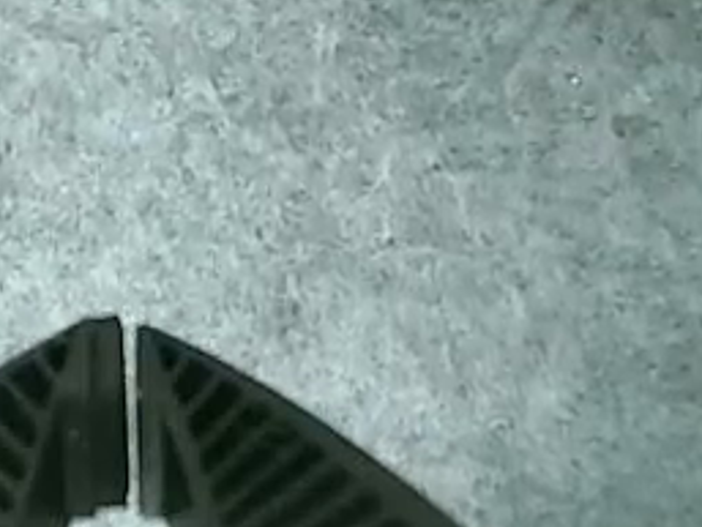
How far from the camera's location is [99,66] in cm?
22.4

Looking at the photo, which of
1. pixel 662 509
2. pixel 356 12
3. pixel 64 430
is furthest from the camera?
pixel 662 509

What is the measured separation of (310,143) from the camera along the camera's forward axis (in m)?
0.23

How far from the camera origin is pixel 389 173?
0.23 m

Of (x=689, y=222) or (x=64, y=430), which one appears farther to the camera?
(x=689, y=222)

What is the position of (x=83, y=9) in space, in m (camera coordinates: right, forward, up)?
(-0.049, 0.221, 0.047)

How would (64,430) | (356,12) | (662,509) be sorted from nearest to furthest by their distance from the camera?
(64,430) < (356,12) < (662,509)

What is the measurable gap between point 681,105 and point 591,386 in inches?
2.20

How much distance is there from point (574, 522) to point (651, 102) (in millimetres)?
83

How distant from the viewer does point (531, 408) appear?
0.811ft

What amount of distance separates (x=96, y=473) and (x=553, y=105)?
13.5 centimetres

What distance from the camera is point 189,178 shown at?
9.09 inches

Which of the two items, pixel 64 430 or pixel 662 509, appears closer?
pixel 64 430

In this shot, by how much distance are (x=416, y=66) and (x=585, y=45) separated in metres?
0.03

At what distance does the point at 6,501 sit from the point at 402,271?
0.14 metres

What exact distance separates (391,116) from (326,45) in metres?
0.02

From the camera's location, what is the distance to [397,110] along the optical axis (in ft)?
0.75

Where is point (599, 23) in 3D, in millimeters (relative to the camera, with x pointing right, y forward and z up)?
(45, 227, 43)

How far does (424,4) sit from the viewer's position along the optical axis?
8.81 inches

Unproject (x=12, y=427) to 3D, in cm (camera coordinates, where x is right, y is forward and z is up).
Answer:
(-3.2, 11.5, -1.6)

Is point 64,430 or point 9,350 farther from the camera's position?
point 9,350

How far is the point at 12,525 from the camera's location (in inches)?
3.91

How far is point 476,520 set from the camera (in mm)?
254
